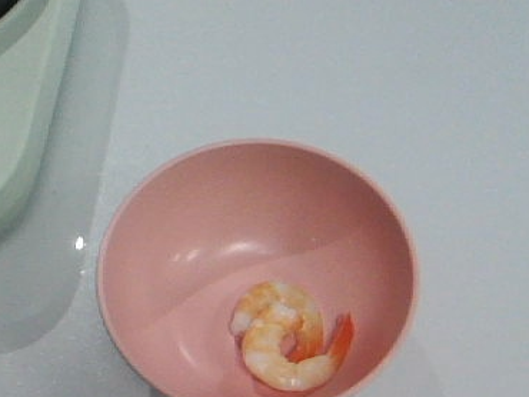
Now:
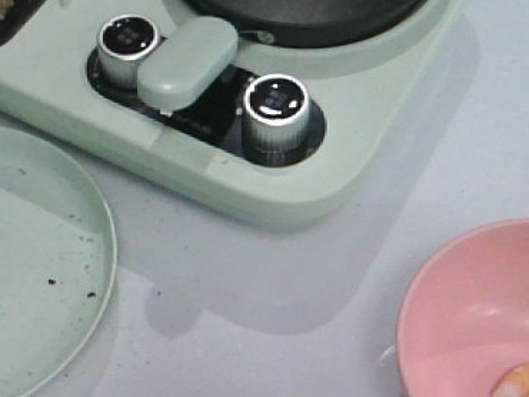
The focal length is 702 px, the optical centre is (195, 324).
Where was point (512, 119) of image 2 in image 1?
[175, 61]
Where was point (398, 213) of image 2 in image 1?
[96, 187]
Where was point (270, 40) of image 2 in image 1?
out of view
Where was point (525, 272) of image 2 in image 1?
[215, 201]
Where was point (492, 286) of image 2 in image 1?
[193, 226]
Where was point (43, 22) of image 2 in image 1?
out of view
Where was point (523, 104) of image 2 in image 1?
[181, 45]
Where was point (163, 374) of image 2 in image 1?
out of view
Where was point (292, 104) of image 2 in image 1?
out of view
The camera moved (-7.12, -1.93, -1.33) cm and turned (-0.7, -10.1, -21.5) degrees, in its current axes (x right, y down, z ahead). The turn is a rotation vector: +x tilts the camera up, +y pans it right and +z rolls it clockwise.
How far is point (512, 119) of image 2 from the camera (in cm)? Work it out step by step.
Same point in image 1: (175, 61)
Lens distortion: small
With the camera's turn undone = (175, 61) rotated by (0.7, 10.1, 21.5) degrees = (400, 80)
Disparity in x = 400 - 512 = -112 px
Pixels from centre = 400 - 195 = 205 px
Depth = (focal length · move right - pixels from centre · move ahead) / disparity = (702 · (-7.12) - 205 · (-1.33)) / (-112) = (-4998.24 - (-272.65)) / (-112) = -4725.59 / (-112) = 42.2 cm
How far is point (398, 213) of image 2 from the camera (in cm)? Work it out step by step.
Same point in image 1: (96, 187)
Lens distortion: small
With the camera's turn undone = (96, 187) rotated by (0.7, 10.1, 21.5) degrees = (276, 175)
Disparity in x = 276 - 398 = -122 px
Pixels from centre = 276 - 195 = 81 px
Depth = (focal length · move right - pixels from centre · move ahead) / disparity = (702 · (-7.12) - 81 · (-1.33)) / (-122) = (-4998.24 - (-107.73)) / (-122) = -4890.51 / (-122) = 40.1 cm
